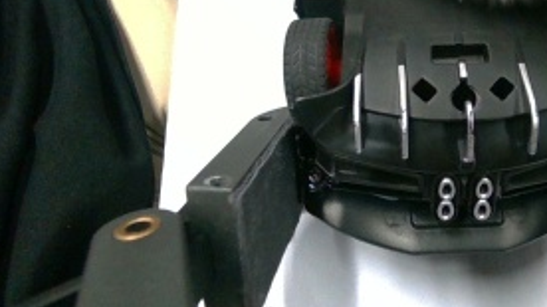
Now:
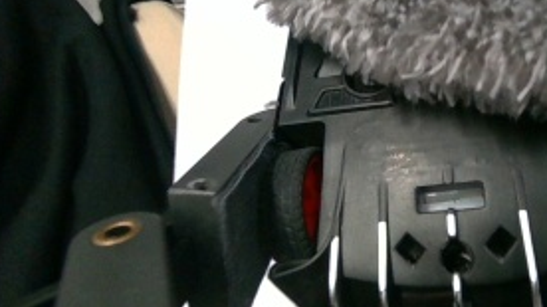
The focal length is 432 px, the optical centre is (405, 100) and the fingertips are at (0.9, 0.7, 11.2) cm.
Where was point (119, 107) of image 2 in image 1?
[87, 59]
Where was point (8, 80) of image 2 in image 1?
out of view
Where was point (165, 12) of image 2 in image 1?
out of view
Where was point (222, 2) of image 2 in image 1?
out of view
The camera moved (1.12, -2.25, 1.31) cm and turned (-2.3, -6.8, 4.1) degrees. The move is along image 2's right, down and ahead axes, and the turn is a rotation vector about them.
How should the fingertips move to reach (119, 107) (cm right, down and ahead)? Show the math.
In image 1: (87, 59)
Lens distortion: small
Corrected for the turn = (87, 59) rotated by (2.3, 6.8, -4.1) degrees = (157, 65)
Parallax in y = 65 − 107 = -42 px
Pixels from centre = 65 − 100 = -35 px
Depth = (focal length × move down − pixels from centre × move ahead) / parallax = (432 × (-2.25) − (-35) × 1.31) / (-42) = (-972 − (-45.85)) / (-42) = -926.15 / (-42) = 22.1 cm
Right of the camera = (x − centre x) × depth / focal length = (119 − 405) × 22.1 / 432 = -14.6 cm
Down from the camera = (y − centre y) × depth / focal length = (107 − 100) × 22.1 / 432 = 0.4 cm
From the fingertips = (right, down, depth) − fingertips = (-14.6, 0.4, 22.1) − (0.9, 0.7, 11.2) = (-15.5, -0.3, 10.9) cm
Would closing now pinch that exact spot? no
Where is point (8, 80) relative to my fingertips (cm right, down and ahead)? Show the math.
In image 1: out of view, so can't triangulate
Estimated depth ≈ 20.6 cm
Right of the camera ≈ -19.1 cm
Down from the camera ≈ -1.0 cm
From the fingertips = (right, down, depth) − fingertips = (-19.1, -1.0, 20.6) − (0.9, 0.7, 11.2) = (-20.0, -1.7, 9.4) cm
Would closing now pinch that exact spot? no
